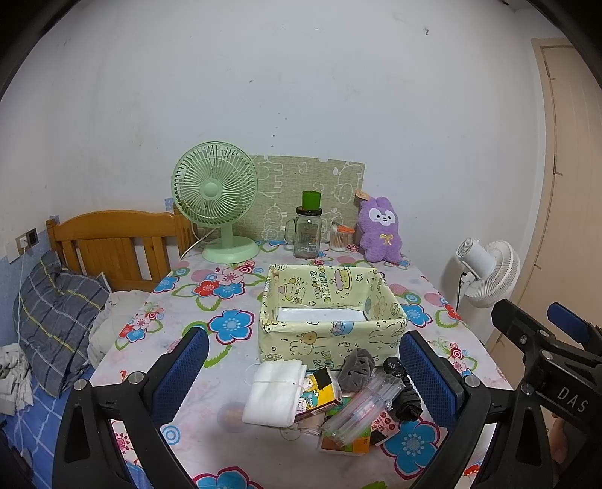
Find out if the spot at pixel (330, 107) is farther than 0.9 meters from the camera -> no
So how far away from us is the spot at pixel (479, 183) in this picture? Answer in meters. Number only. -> 0.720
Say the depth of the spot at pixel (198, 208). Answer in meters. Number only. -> 0.499
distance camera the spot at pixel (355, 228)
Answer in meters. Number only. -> 0.783
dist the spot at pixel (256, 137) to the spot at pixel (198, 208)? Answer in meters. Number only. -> 0.314
